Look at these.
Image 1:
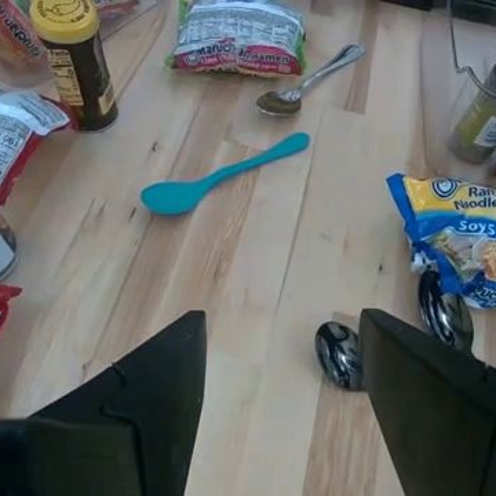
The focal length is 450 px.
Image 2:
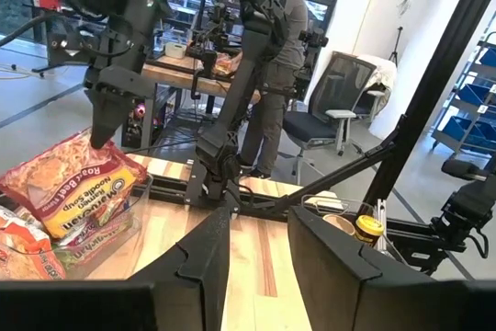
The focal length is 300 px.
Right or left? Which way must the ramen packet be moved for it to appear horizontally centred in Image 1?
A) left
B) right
A
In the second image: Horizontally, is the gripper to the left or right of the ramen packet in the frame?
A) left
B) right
B
